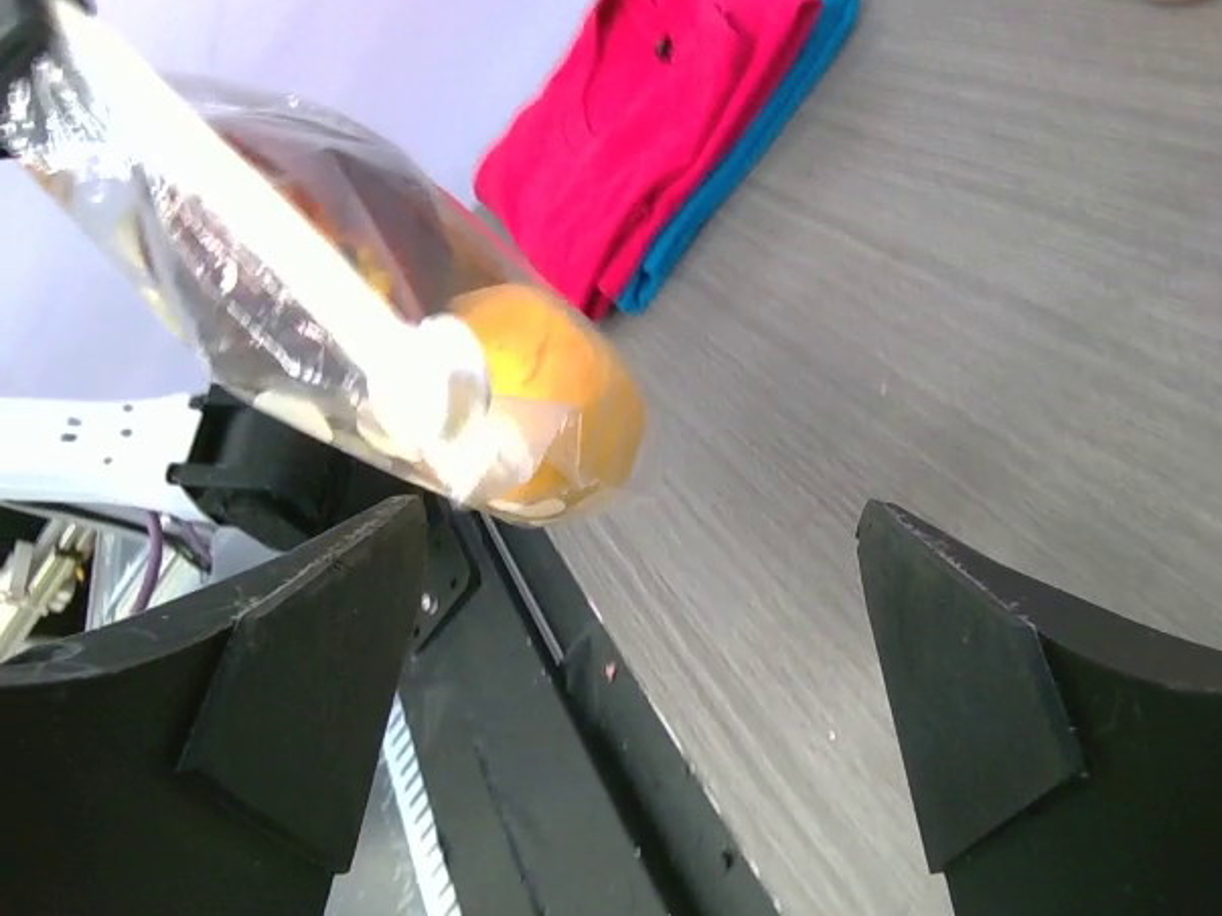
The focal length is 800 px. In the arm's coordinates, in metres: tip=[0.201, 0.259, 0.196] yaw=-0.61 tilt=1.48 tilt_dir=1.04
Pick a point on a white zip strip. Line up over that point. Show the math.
White zip strip: at (434, 856)
Going straight down, the gripper lands at: (988, 706)
Error right in the image ≈ -0.295 m
Error up in the image ≈ -0.032 m
Image right, in the arm's axes = (cos(yaw), sin(yaw)) = (cos(-0.61), sin(-0.61)) = (0.820, -0.573)
Image up, in the arm's axes = (-sin(yaw), cos(yaw)) = (0.573, 0.820)
Move = error right × image right + error up × image up = -0.295 × (0.820, -0.573) + (-0.032) × (0.573, 0.820) = (-0.260, 0.143) m
Goal = tip + move = (0.201, 0.259) + (-0.260, 0.143) = (-0.059, 0.402) m
Distance to move = √((-0.260)² + 0.143²) = 0.297 m
Lined up before the move (within 0.02 m)? 0.297 ≥ 0.02, so no
